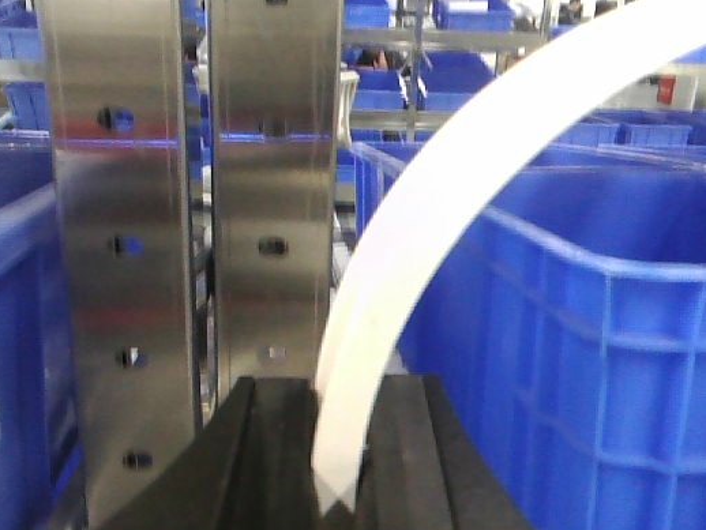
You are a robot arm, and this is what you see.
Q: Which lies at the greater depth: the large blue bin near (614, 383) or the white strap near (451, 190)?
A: The large blue bin
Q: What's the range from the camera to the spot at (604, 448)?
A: 27.9 centimetres
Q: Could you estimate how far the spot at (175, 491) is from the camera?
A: 8.1 centimetres
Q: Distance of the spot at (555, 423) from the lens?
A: 30.6 centimetres
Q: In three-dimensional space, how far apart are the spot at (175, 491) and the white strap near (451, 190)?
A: 5.0 centimetres
